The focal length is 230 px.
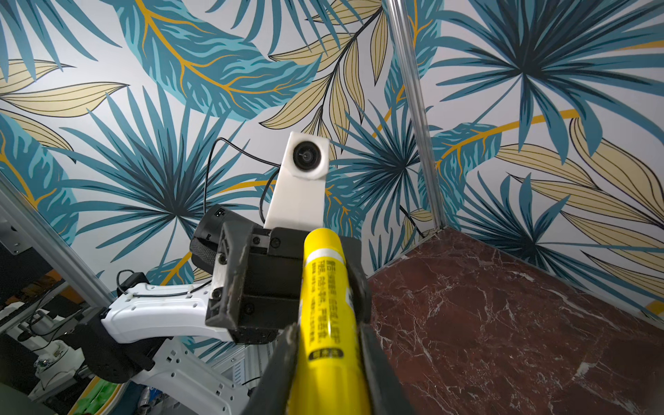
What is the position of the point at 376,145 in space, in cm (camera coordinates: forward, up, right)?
(75.5, 17.6, 16.1)

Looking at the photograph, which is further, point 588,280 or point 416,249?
point 416,249

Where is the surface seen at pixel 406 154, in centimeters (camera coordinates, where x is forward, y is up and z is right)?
(80.4, 15.9, 27.6)

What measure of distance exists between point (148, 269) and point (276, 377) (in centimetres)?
73.0

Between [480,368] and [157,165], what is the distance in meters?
0.838

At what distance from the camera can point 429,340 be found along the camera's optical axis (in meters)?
0.564

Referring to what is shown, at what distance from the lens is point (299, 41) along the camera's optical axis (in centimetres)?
59.5

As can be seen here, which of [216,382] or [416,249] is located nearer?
[216,382]

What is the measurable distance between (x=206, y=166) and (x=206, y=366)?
0.417 metres

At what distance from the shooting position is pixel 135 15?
1.566 feet

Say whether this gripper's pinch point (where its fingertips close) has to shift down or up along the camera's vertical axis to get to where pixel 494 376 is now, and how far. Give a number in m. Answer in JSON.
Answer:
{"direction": "down", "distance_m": 0.269}

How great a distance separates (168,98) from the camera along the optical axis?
1.753 feet

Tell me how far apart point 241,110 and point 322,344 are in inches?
24.27

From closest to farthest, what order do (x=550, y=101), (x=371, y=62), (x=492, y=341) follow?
(x=550, y=101) → (x=492, y=341) → (x=371, y=62)

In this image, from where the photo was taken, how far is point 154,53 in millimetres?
503

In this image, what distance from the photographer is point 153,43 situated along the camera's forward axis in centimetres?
49.8

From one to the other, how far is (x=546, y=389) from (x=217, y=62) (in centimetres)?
91.0

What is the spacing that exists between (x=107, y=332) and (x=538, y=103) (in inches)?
32.12

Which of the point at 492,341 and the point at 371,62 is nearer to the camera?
the point at 492,341

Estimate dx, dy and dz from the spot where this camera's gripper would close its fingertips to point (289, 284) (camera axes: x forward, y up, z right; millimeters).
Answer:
(79, -5, -28)

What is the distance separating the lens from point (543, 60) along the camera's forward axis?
0.439 metres

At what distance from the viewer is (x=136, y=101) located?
1.698 feet

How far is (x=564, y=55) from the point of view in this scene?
412 mm

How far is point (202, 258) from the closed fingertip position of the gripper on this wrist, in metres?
0.196

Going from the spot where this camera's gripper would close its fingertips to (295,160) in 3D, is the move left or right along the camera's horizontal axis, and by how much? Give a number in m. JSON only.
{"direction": "left", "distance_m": 0.025}

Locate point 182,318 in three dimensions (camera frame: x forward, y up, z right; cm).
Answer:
(28.6, -13.1, -17.7)

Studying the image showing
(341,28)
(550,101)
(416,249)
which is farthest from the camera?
(416,249)
